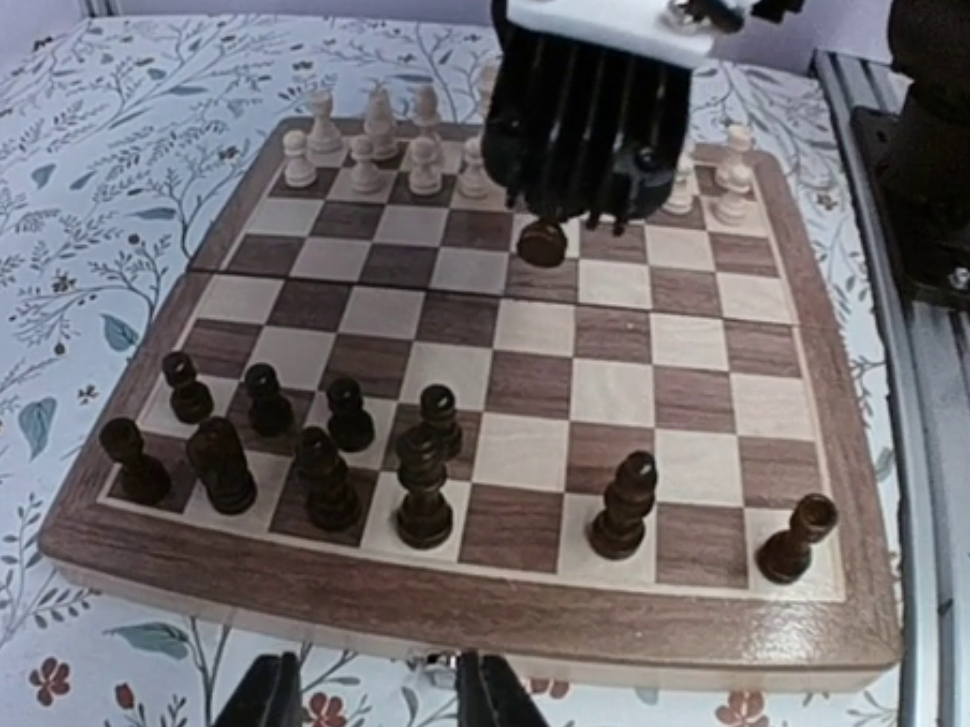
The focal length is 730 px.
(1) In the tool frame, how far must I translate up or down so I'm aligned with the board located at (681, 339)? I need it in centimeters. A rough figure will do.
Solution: 4 centimeters down
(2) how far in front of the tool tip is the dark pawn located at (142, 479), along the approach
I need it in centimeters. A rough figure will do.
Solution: About 12 centimeters
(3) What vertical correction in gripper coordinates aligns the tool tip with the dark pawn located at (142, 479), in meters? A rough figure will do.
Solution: 0.06 meters down
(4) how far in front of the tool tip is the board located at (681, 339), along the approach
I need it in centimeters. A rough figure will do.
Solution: About 18 centimeters
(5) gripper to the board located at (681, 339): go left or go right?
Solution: Right
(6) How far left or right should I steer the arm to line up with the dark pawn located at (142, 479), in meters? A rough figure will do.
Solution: 0.08 meters left
